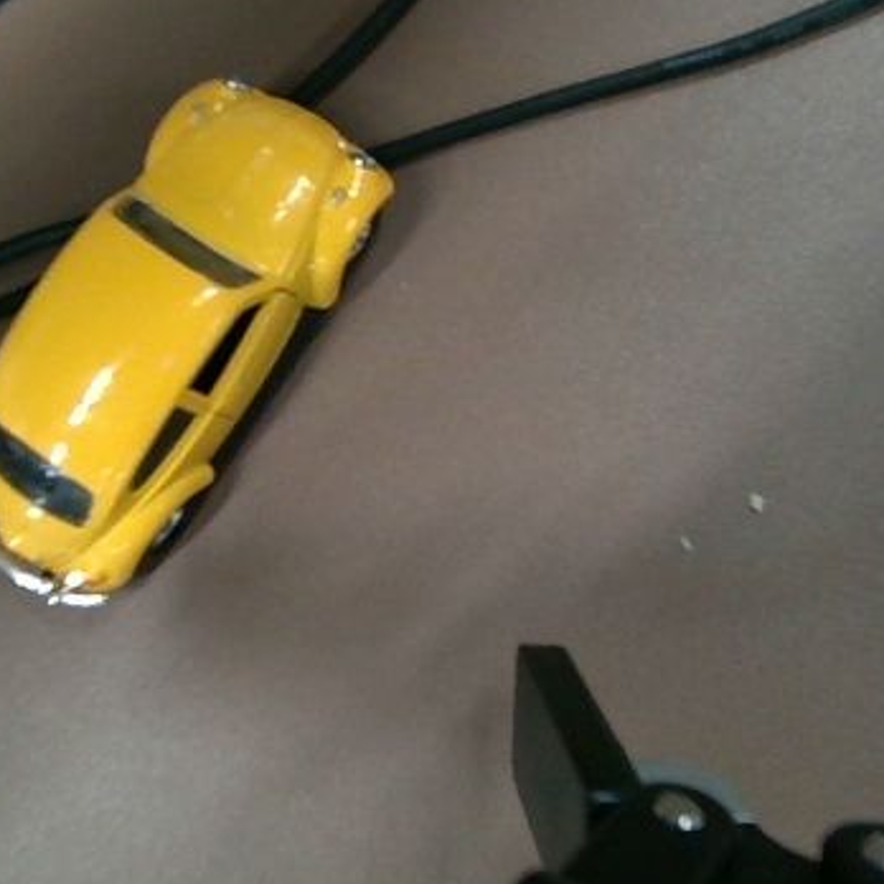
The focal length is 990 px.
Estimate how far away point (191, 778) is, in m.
0.194
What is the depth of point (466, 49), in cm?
21.7
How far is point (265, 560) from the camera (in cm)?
20.1
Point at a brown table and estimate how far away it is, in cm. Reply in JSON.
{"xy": [803, 354], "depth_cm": 18.9}
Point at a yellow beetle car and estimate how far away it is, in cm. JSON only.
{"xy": [171, 336], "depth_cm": 17.3}
